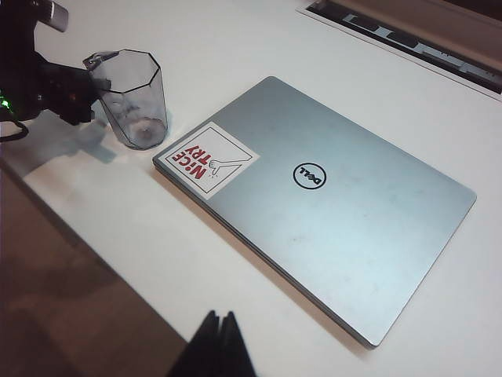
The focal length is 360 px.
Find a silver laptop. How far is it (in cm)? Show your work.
Position in the image: (351, 217)
Edge pixels: (202, 123), (425, 273)
Span in pixels = √((425 - 202)² + (273 - 123)²) = 269 px
True span ≈ 31.8 cm
Distance = focal length · true span / span in pixels = 360 · 31.8 / 269 = 42.6 cm
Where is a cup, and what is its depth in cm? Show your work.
Position in the image: (126, 76)
Edge pixels: (103, 109), (162, 83)
Span in pixels = √((162 - 103)² + (109 - 83)²) = 64 px
True span ≈ 7.3 cm
Distance = focal length · true span / span in pixels = 360 · 7.3 / 64 = 41.1 cm
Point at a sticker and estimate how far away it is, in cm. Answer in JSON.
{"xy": [208, 160], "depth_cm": 44.1}
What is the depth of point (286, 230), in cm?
38.6
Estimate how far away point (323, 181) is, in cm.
42.4
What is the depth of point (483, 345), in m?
0.34
